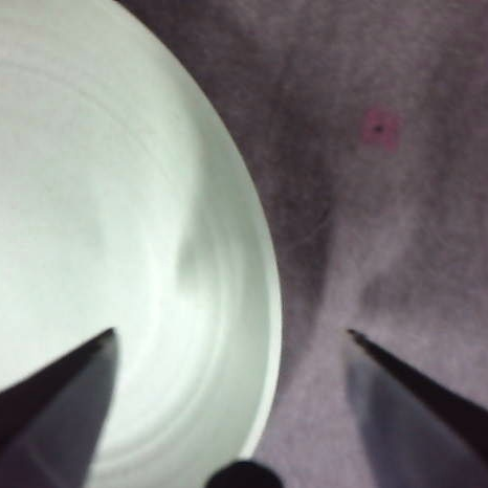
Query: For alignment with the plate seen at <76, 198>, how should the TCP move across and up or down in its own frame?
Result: left by 5.6 cm, up by 3.0 cm
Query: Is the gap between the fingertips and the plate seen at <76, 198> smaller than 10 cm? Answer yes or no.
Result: yes
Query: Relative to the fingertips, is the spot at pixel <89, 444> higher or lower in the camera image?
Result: lower
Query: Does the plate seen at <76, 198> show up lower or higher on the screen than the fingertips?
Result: higher
